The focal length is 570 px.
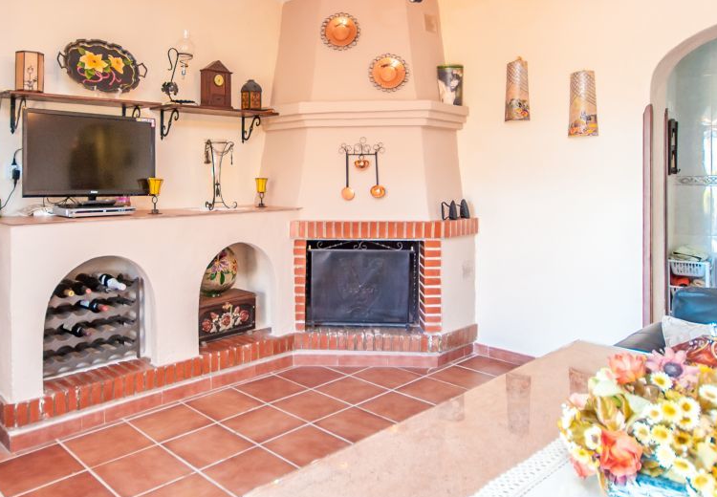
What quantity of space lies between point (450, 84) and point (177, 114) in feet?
6.20

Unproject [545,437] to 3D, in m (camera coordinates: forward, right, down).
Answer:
(1.50, 0.43, 0.44)

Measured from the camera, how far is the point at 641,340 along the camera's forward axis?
243cm

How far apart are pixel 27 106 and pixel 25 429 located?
63.7 inches

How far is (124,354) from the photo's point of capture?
3.21m

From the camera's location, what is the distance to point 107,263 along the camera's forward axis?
326cm

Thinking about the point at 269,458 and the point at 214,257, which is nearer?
the point at 269,458

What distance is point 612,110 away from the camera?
3524mm

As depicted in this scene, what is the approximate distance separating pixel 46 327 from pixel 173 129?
4.62ft

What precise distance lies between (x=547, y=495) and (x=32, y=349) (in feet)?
7.75

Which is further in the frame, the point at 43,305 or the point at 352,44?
the point at 352,44

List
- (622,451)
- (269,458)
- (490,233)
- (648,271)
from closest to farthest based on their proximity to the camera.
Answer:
(622,451) → (269,458) → (648,271) → (490,233)

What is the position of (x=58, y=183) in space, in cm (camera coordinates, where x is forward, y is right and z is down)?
(282, -158, -34)

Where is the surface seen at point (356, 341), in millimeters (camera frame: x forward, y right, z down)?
(3941, -41, 602)

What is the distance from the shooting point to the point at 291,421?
302 cm

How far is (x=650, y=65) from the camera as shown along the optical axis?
3.37 m

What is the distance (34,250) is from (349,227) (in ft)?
6.42

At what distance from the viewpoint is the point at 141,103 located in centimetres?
313

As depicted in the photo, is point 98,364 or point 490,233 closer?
point 98,364

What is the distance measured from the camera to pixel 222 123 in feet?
12.5

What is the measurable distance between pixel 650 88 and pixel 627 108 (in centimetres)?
15

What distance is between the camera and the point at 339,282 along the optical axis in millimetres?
3985

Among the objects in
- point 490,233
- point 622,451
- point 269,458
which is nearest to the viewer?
point 622,451
